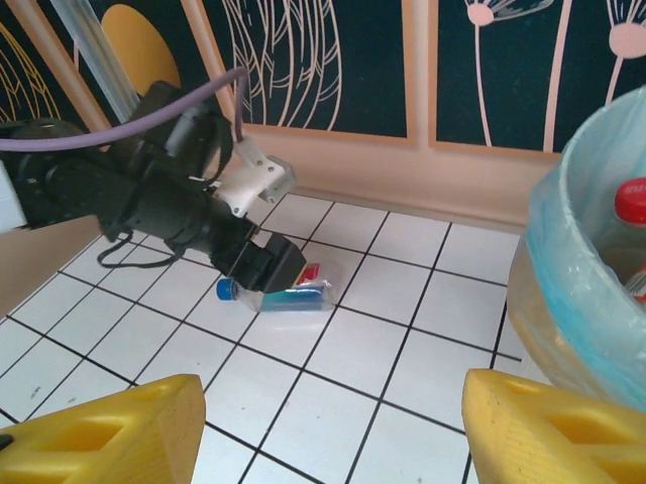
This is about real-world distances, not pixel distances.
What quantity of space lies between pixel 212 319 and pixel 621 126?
1.624 ft

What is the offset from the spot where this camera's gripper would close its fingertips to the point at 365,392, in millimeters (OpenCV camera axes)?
(46, 129, 351)

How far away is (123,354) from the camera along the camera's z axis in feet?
1.779

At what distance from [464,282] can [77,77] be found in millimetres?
766

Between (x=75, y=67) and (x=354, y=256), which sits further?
(x=75, y=67)

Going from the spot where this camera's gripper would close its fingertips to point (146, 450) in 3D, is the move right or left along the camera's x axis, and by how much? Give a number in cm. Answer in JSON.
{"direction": "left", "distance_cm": 3.2}

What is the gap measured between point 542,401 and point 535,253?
0.480 ft

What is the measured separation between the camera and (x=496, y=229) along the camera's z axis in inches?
22.87

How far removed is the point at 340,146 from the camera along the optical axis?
25.89 inches

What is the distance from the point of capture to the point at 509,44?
17.53 inches

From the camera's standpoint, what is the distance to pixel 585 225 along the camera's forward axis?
276 millimetres

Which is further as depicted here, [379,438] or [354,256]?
[354,256]

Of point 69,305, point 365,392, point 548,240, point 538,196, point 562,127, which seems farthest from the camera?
point 69,305

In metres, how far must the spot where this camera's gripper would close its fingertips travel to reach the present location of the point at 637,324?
0.118

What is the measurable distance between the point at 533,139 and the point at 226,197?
1.281 feet

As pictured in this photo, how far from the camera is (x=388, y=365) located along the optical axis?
1.518 feet

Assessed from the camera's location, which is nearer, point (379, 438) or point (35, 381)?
point (379, 438)

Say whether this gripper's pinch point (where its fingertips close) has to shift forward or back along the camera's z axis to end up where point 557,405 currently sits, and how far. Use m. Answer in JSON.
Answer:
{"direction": "back", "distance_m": 0.023}

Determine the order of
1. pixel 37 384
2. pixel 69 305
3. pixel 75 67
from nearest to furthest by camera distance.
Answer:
pixel 37 384, pixel 69 305, pixel 75 67

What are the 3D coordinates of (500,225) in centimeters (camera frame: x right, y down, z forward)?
(26.1, -3.1, 58.5)

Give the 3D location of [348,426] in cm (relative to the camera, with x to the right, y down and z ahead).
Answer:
(2.8, 19.1, 42.2)

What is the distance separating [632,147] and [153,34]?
70.7cm

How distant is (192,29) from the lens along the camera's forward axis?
2.065ft

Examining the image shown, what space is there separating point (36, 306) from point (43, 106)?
0.349 metres

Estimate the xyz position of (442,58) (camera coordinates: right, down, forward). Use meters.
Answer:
(0.148, -0.231, 0.489)

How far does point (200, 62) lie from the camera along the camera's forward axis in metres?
0.668

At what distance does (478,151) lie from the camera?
0.552 meters
